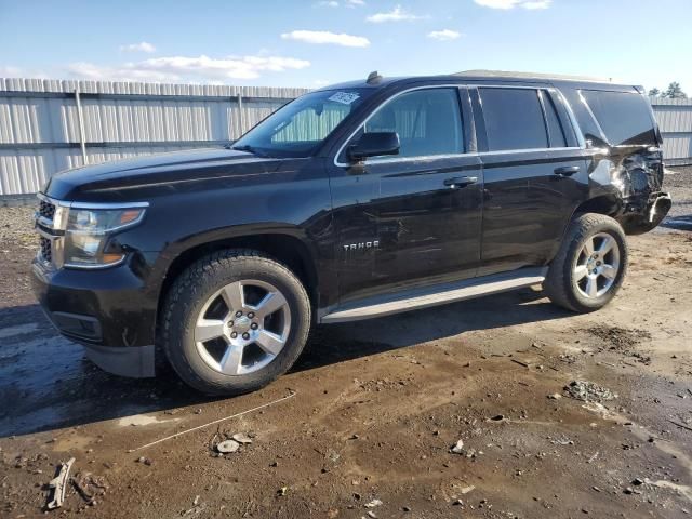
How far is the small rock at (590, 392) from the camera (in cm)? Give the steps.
Opposite edges: (563, 387), (616, 396)
Physical size ≈ 35.7 cm
Size in the image = sqrt((616 - 563)^2 + (396 - 387)^2) = 54 px
Focal length ≈ 560 px
Distance = focal length * physical size / size in the image = 560 * 35.7 / 54 = 370.2 cm
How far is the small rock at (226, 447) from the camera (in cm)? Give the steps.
Opposite edges: (216, 448), (240, 445)
Physical size ≈ 13.4 cm
Size in the image = sqrt((240 - 216)^2 + (448 - 445)^2) = 24 px
Distance = focal length * physical size / size in the image = 560 * 13.4 / 24 = 312.7 cm
